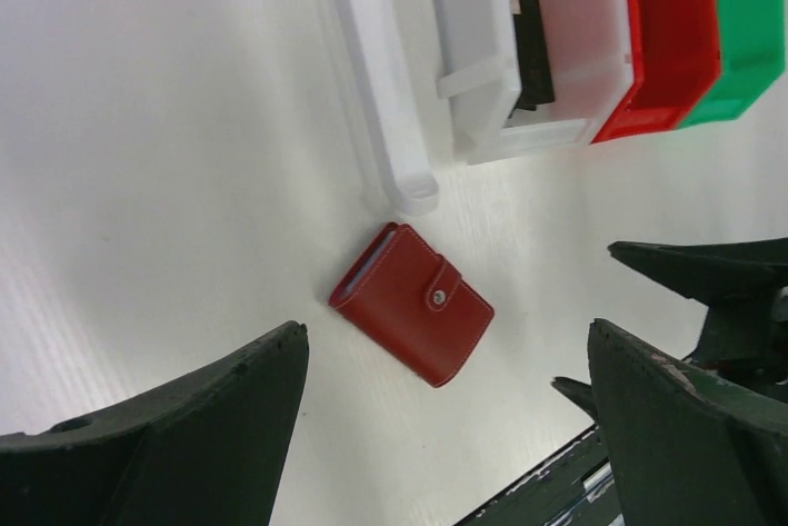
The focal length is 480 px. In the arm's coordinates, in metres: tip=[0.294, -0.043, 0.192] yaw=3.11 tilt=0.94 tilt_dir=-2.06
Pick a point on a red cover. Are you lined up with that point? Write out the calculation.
Red cover: at (404, 295)
Where the gripper would land, going straight down: (297, 280)
Error right in the picture ≈ 0.063 m
Error up in the picture ≈ -0.011 m
Picture right, in the arm's axes = (cos(yaw), sin(yaw)) = (cos(3.11), sin(3.11)) = (-1.000, 0.032)
Picture up, in the arm's axes = (-sin(yaw), cos(yaw)) = (-0.032, -1.000)
Move = error right · picture right + error up · picture up = 0.063 · (-1.000, 0.032) + (-0.011) · (-0.032, -1.000) = (-0.063, 0.013) m
New position = tip + move = (0.294, -0.043) + (-0.063, 0.013) = (0.231, -0.030) m
Length of the move = √((-0.063)² + 0.013²) = 0.064 m
Lined up (within 0.02 m)? 0.064 ≥ 0.02, so no
